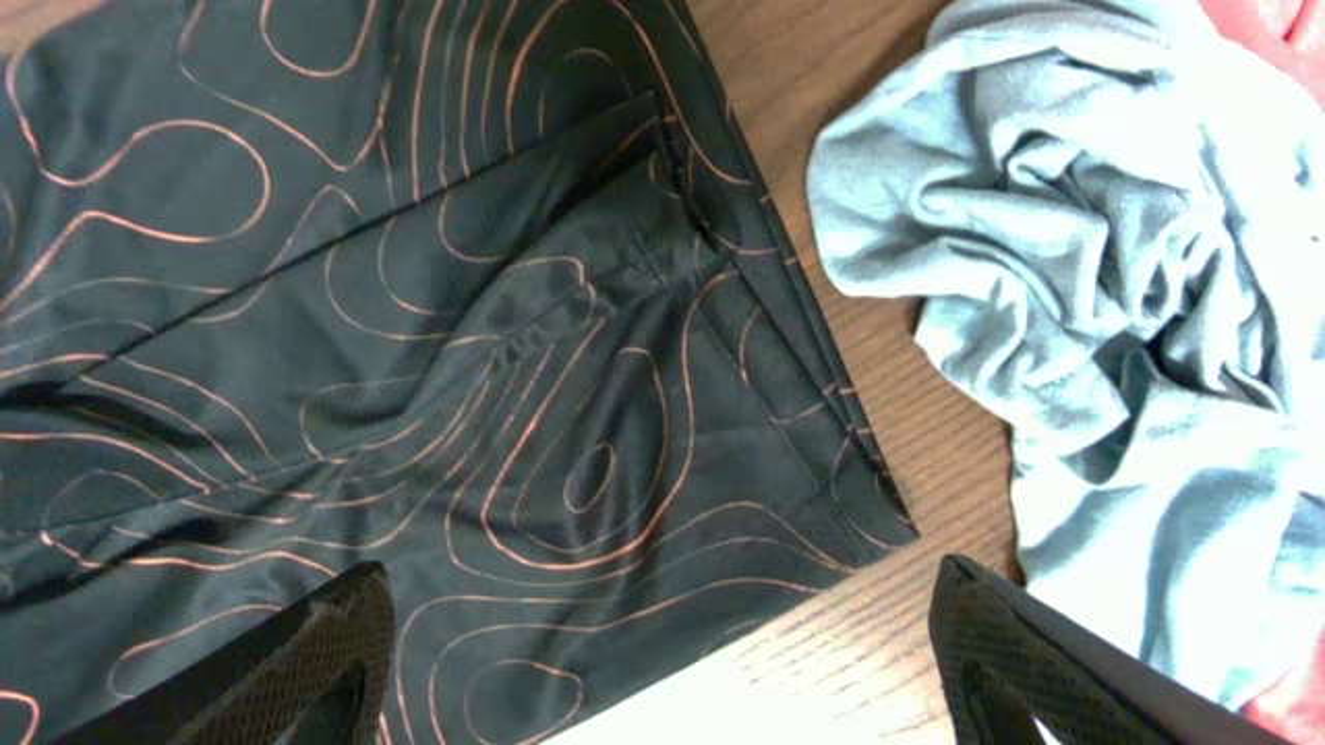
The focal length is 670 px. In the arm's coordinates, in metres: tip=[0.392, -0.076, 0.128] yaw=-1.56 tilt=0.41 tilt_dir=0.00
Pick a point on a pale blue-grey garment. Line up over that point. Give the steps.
Pale blue-grey garment: pixel (1065, 183)
Going straight down, the gripper lands at: (656, 462)
Error right in the picture: about 0.120 m
Error up in the picture: about 0.089 m
Picture right, in the arm's axes = (cos(yaw), sin(yaw)) = (cos(-1.56), sin(-1.56)) = (0.011, -1.000)
Picture up, in the arm's axes = (-sin(yaw), cos(yaw)) = (1.000, 0.011)
Move = error right * picture right + error up * picture up = 0.120 * (0.011, -1.000) + 0.089 * (1.000, 0.011) = (0.090, -0.119) m
Goal = tip + move = (0.392, -0.076) + (0.090, -0.119) = (0.482, -0.195) m
Length of the move = sqrt(0.090^2 + (-0.119)^2) = 0.149 m
Lined up before moving (within 0.02 m)? 0.149 >= 0.02, so no
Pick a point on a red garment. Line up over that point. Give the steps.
Red garment: pixel (1263, 34)
Going straight down, the gripper lands at: (656, 462)
Error right in the picture: about 0.188 m
Error up in the picture: about 0.138 m
Picture right, in the arm's axes = (cos(yaw), sin(yaw)) = (cos(-1.56), sin(-1.56)) = (0.011, -1.000)
Picture up, in the arm's axes = (-sin(yaw), cos(yaw)) = (1.000, 0.011)
Move = error right * picture right + error up * picture up = 0.188 * (0.011, -1.000) + 0.138 * (1.000, 0.011) = (0.140, -0.186) m
Goal = tip + move = (0.392, -0.076) + (0.140, -0.186) = (0.532, -0.262) m
Length of the move = sqrt(0.140^2 + (-0.186)^2) = 0.233 m
Lined up before moving (within 0.02 m)? 0.233 >= 0.02, so no
